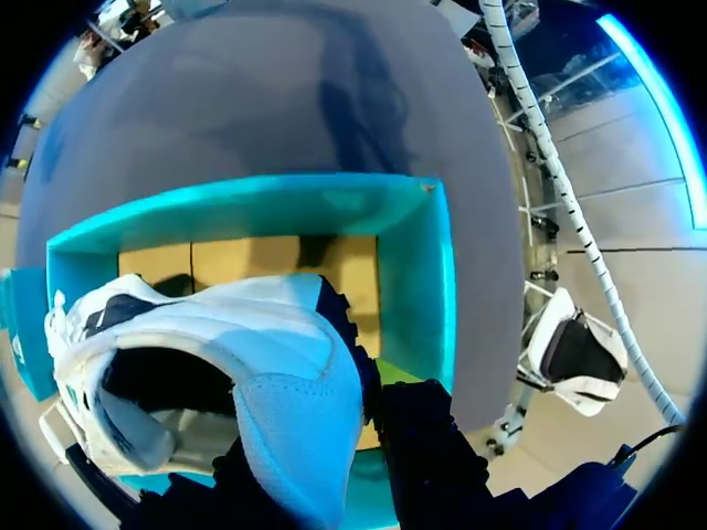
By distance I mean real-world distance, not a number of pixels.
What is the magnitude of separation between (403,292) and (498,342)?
22.5 centimetres

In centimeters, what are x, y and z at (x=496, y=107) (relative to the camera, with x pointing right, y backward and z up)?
(106.2, -115.4, 119.3)

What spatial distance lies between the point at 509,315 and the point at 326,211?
0.995ft

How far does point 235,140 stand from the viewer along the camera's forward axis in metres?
0.231

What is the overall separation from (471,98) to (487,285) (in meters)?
0.310

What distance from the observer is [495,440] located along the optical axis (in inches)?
46.17

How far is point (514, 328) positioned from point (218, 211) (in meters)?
0.391

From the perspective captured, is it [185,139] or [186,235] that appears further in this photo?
[185,139]

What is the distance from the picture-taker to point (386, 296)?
0.229 m

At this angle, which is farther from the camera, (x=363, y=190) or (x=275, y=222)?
(x=275, y=222)

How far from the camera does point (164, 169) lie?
8.54 inches

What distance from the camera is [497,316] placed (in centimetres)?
28.2

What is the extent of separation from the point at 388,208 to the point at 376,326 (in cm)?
14.5

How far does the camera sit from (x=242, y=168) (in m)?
0.234

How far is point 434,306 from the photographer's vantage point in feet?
0.410

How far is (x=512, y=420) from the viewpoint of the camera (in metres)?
1.204

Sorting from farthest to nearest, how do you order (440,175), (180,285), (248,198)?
(440,175)
(180,285)
(248,198)

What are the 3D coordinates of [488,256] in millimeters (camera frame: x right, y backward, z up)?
(185, -277, 18)

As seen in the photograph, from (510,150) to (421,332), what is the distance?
5.535ft

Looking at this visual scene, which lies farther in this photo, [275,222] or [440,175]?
[440,175]

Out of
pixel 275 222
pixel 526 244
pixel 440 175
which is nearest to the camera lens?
pixel 275 222

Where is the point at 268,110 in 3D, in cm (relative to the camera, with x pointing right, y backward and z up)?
(-10.6, -23.6, 20.4)

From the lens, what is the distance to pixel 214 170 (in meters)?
0.229
